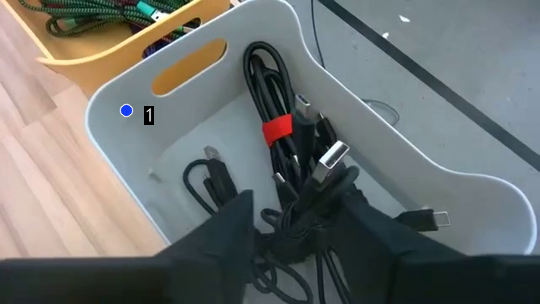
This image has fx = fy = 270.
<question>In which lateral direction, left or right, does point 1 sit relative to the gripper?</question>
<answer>Left</answer>
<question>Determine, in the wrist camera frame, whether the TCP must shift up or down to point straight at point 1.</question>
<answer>Up</answer>
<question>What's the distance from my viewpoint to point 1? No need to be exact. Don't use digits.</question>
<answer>One hundred fifty-nine millimetres</answer>
